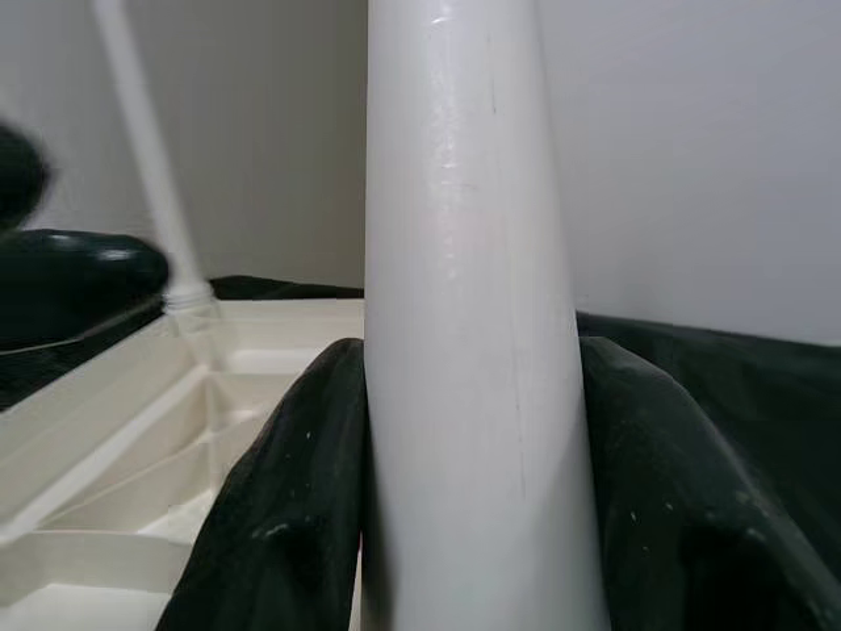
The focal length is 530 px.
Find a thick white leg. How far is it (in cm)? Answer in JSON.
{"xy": [482, 546], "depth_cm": 6.4}
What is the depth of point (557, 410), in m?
0.070
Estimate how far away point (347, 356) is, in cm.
8.0
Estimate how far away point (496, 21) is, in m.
0.082
